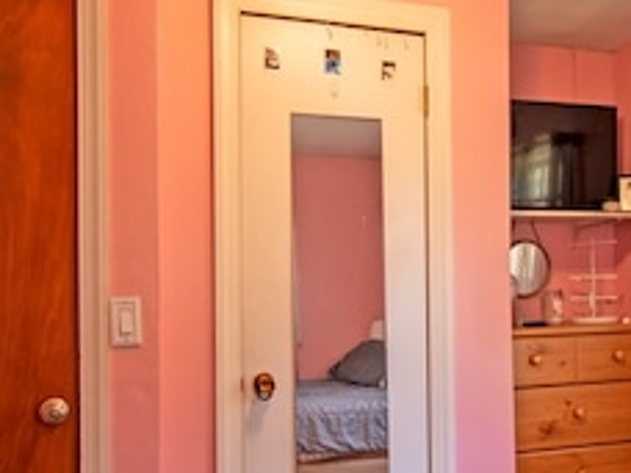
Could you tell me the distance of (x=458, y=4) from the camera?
2686 millimetres

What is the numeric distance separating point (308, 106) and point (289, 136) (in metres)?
0.12

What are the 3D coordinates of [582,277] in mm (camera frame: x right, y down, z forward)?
(1267, 205, 3486)

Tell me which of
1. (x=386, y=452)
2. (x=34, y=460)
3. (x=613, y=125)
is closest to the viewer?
(x=34, y=460)

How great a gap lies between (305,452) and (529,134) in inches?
68.8

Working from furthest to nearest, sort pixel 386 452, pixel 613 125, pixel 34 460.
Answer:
pixel 613 125
pixel 386 452
pixel 34 460

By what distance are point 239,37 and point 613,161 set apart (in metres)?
1.88

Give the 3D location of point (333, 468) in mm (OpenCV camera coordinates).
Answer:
(64, 767, 2410)

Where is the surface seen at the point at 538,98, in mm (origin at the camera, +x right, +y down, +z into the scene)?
(1042, -628, 3504)

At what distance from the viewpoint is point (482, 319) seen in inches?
103

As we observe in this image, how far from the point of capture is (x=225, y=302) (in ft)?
7.67

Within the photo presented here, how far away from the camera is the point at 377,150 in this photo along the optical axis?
255 centimetres

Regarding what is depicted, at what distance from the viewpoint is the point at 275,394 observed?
2.38m

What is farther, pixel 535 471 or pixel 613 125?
pixel 613 125

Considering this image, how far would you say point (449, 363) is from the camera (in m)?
2.52

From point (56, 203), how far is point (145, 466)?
2.47ft

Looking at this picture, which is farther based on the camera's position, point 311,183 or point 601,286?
point 601,286

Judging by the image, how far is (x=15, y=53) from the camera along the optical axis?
2.07 m

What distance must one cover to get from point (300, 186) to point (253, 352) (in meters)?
0.56

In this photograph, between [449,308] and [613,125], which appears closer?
[449,308]

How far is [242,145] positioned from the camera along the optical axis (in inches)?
95.0

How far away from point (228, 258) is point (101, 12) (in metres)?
0.78

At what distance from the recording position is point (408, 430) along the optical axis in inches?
98.0
